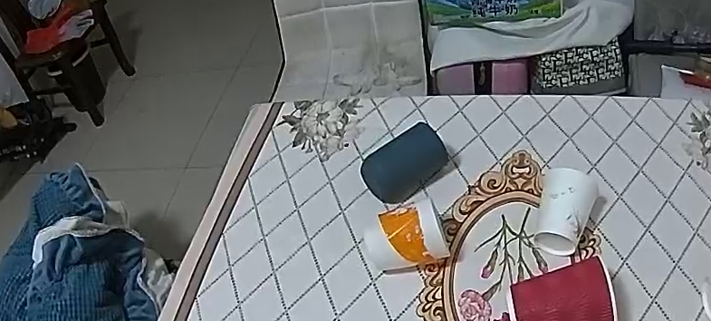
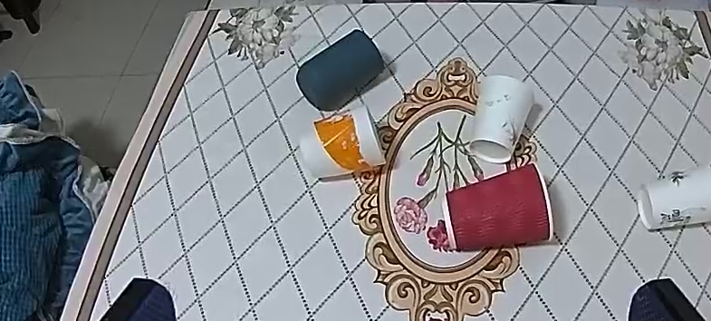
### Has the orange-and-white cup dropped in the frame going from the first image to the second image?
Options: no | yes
no

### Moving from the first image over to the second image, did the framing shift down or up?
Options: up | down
down

